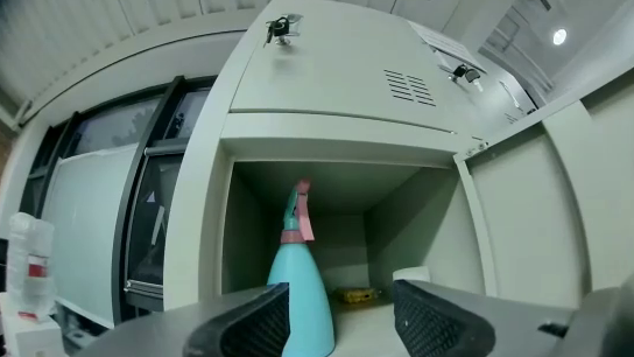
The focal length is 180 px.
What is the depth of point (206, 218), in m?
0.11
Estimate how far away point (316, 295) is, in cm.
18.5
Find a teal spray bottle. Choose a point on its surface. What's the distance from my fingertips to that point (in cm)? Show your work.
Where the fingertips would meet: pixel (353, 279), depth ~ 11.0 cm
Teal spray bottle: pixel (301, 303), depth ~ 17.1 cm
Forward = object depth - fingertip depth = 17.1 - 11.0 = 6.1 cm
Right of the fingertips ~ -5.2 cm
Down from the fingertips ~ 6.0 cm
Straight-line distance = sqrt(forward**2 + right**2 + down**2) = sqrt(6.1**2 + (-5.2)**2 + 6.0**2) = 10.0 cm
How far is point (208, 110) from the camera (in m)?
0.14
